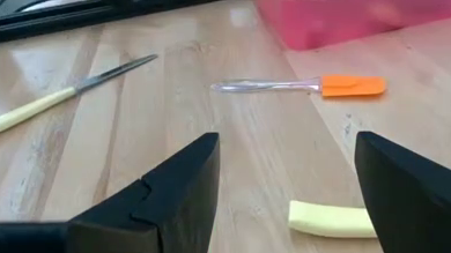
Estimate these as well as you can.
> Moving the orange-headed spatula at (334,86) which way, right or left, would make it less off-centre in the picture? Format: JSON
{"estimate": "left"}
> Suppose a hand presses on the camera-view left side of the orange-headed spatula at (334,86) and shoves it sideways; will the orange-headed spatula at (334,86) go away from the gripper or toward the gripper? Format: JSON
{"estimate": "away from the gripper"}
